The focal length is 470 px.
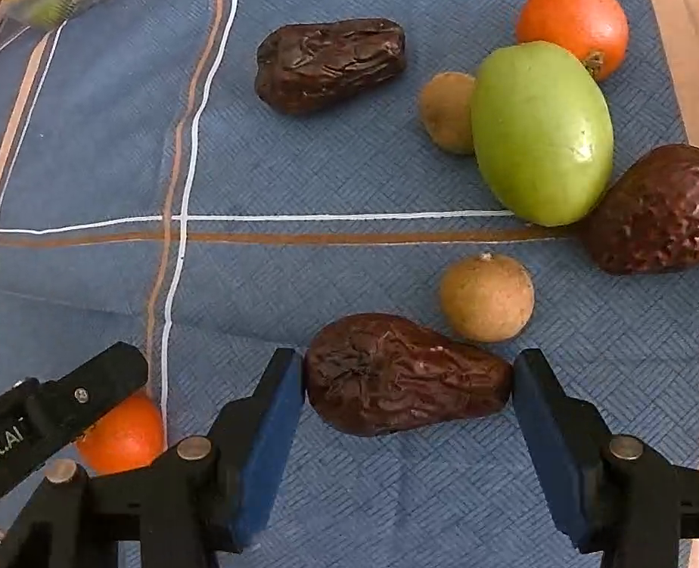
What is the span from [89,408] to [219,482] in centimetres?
8.5

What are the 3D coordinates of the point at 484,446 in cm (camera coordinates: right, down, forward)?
(3.8, 4.8, 12.6)

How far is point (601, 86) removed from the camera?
125mm

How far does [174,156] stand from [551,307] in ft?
0.544

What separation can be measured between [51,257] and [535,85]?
0.248 meters

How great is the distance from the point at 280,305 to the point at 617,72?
14.0 cm

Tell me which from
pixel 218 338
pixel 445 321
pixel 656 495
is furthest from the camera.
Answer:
pixel 218 338

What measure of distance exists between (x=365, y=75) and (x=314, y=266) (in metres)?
0.067

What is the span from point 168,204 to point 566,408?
17.1 centimetres

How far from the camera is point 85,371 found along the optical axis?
5.47 inches

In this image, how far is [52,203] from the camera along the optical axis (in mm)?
231

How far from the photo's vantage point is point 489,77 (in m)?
0.106

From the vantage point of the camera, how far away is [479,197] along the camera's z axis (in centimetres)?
13.8

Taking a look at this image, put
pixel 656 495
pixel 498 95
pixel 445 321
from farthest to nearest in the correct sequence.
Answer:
pixel 445 321
pixel 498 95
pixel 656 495

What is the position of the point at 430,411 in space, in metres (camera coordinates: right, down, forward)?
(0.020, 0.032, 0.111)

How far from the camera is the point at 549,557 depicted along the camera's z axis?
11.2cm

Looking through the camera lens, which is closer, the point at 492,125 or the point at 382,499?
the point at 492,125

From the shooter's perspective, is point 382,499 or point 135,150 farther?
point 135,150

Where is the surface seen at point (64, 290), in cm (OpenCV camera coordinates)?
(-15.0, 0.7, 21.1)

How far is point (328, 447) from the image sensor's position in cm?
14.4

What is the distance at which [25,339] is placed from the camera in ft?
0.729

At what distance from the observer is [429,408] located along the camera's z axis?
0.111 metres

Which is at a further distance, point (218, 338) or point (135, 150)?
point (135, 150)
